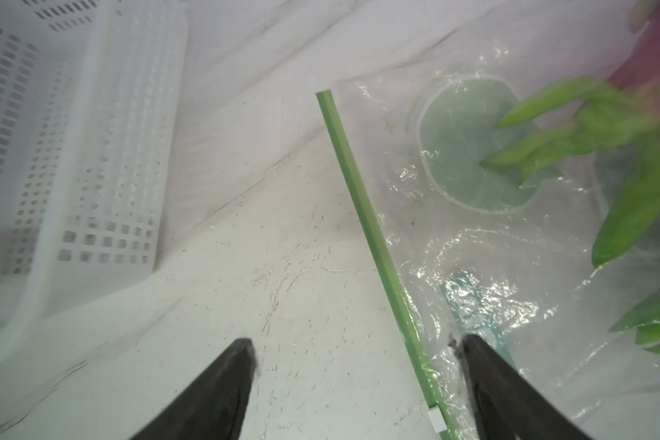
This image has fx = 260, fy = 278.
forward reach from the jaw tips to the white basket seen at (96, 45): 0.129 m
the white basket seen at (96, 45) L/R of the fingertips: left
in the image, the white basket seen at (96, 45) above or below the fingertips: above
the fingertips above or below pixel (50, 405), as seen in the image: above
